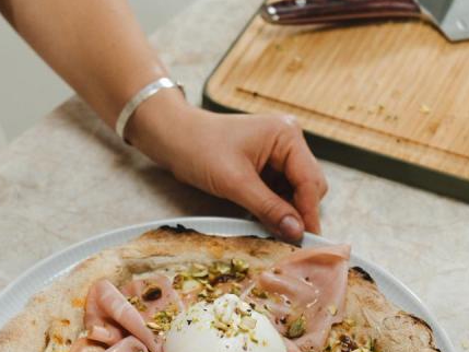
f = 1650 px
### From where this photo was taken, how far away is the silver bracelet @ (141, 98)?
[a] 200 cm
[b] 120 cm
[b] 120 cm

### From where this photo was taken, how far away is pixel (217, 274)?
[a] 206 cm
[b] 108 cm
[b] 108 cm

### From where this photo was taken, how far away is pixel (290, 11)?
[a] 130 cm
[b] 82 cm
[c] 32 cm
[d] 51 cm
[a] 130 cm

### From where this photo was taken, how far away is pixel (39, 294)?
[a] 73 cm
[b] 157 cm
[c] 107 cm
[c] 107 cm

